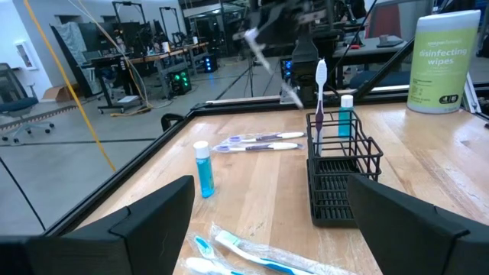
Is the gap between the fingertips and the toothbrush at pixel (226, 239) smaller than 11 cm? Reply YES or NO.
NO.
To get my fingers lined up with the white cap at pixel (201, 145), which way and how far do I move sideways? Answer in a sentence.
Centering the tool tip on the white cap at pixel (201, 145) calls for a sideways translation of 8.2 cm left.
How far forward of the tool tip is the white cap at pixel (201, 145), along the tool axis? Answer in a sentence.
Depth-wise, along the approach, the white cap at pixel (201, 145) lies in front of the fingers by 26.5 cm.
